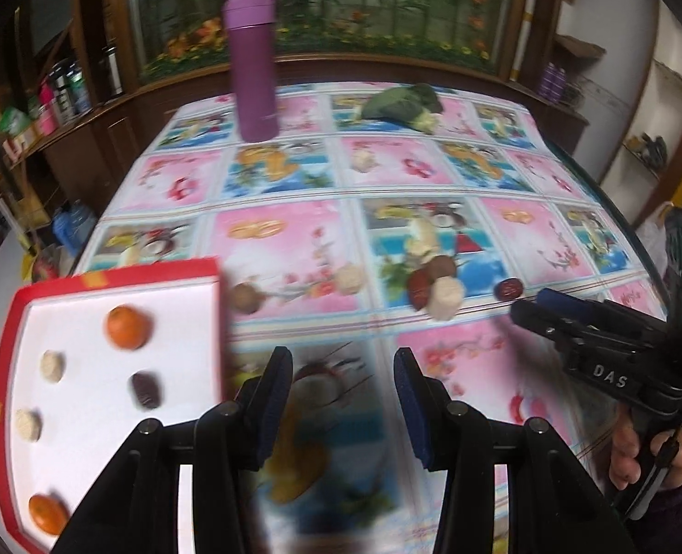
Between the spot at pixel (279, 461) and the spot at pixel (388, 349), the lens is nearest to the spot at pixel (279, 461).
The depth of the spot at pixel (315, 295) is 21.3 centimeters.
From the lens, the spot at pixel (386, 407) is about 16.4 centimeters away.
The camera is separated from the spot at pixel (355, 428) by 15.5 centimeters.
From the viewpoint of this photo, the spot at pixel (463, 386) is 17.1 centimeters away.
The distance between the lens and the spot at pixel (214, 371) is 16.7 centimeters.
Going straight from the spot at pixel (388, 349) to the spot at pixel (386, 407) covers 4.1 centimeters.
